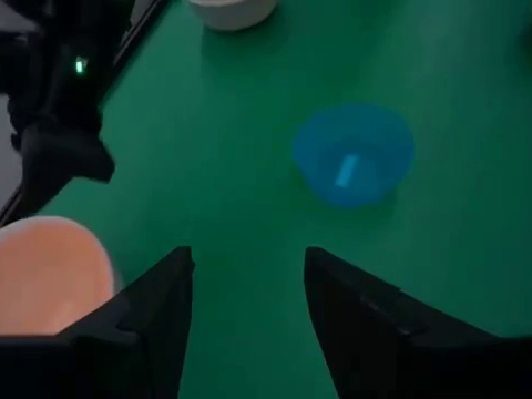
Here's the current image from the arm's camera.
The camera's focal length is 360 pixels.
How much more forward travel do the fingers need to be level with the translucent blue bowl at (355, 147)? 31.7 centimeters
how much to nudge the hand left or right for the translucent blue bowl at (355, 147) 14.4 centimeters right
